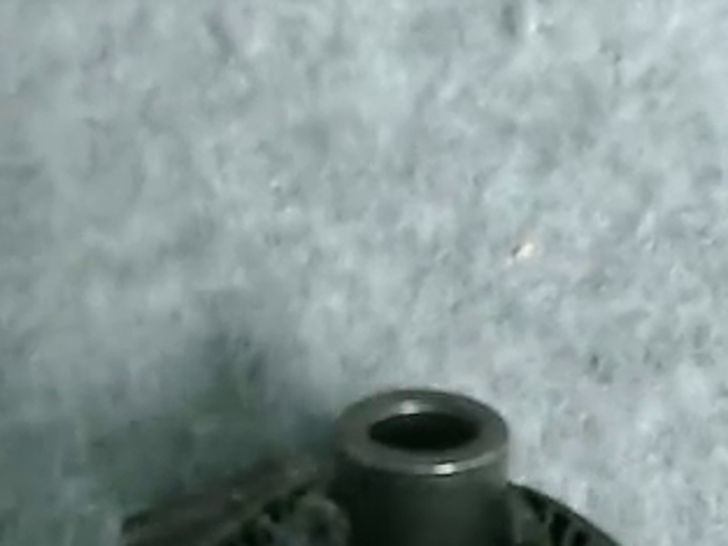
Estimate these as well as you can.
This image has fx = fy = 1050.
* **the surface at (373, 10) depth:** 18cm
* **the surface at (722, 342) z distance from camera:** 16cm
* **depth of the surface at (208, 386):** 17cm
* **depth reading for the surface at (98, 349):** 17cm
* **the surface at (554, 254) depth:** 17cm
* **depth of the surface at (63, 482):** 16cm
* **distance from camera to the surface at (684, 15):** 18cm
